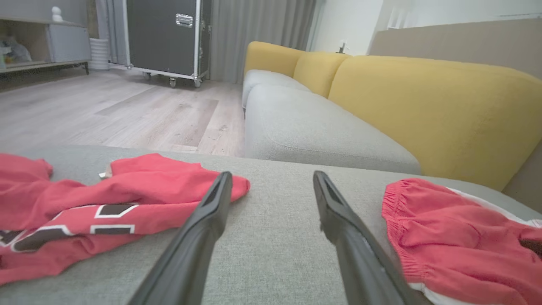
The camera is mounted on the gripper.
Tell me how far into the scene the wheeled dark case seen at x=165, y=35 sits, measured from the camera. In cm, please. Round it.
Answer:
approximately 211 cm
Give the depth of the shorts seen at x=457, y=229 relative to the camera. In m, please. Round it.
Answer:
approximately 0.20 m
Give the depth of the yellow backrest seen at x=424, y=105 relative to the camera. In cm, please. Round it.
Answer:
approximately 77 cm
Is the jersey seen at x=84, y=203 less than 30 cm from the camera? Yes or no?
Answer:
yes
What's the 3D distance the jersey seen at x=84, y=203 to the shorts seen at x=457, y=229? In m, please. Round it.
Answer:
approximately 0.35 m
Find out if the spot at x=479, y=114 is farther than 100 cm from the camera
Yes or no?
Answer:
no
